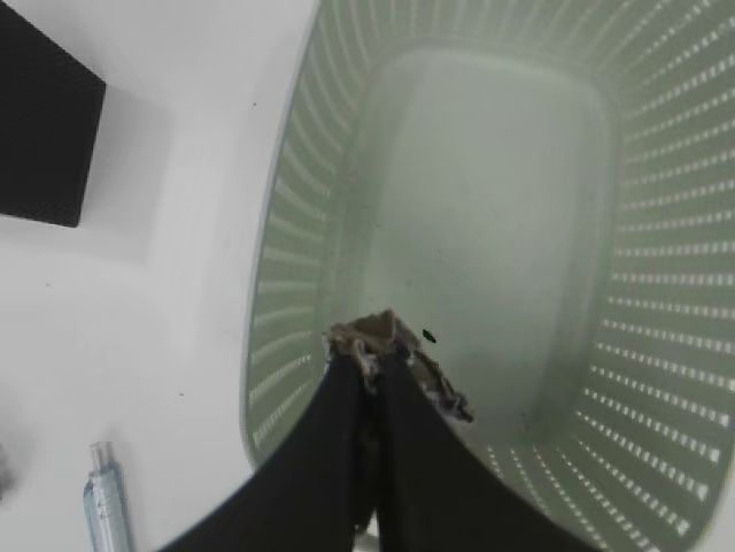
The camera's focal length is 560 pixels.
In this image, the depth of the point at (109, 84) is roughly 27 cm.
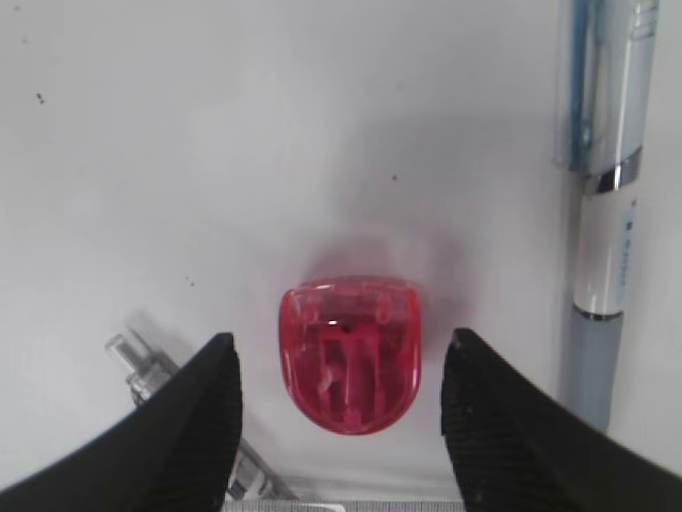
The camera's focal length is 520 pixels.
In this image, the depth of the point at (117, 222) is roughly 14 cm.
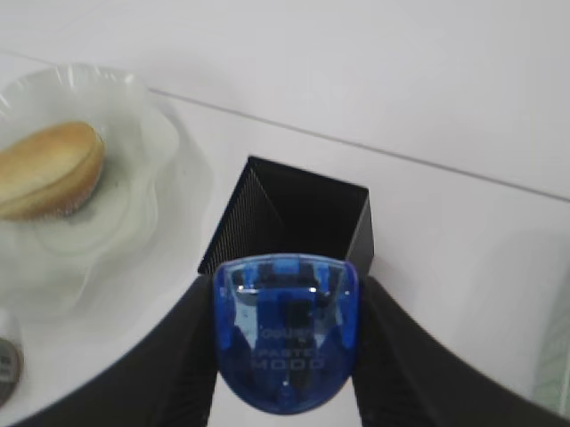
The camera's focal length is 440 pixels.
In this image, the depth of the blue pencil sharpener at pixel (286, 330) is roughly 10 cm.
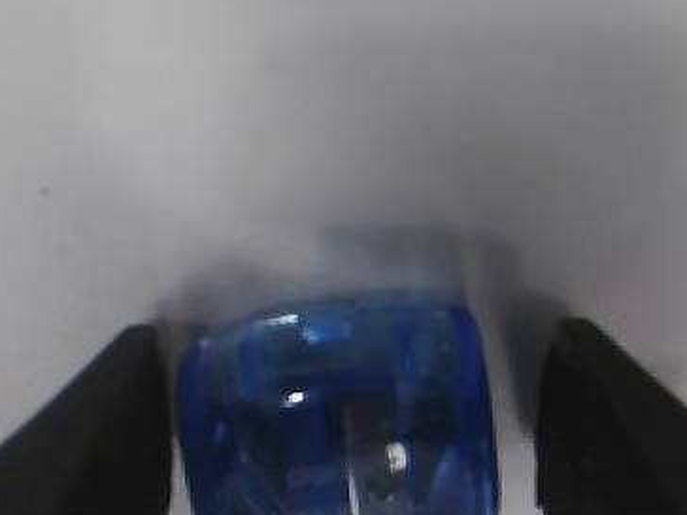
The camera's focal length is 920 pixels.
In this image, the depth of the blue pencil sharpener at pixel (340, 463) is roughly 11 cm.
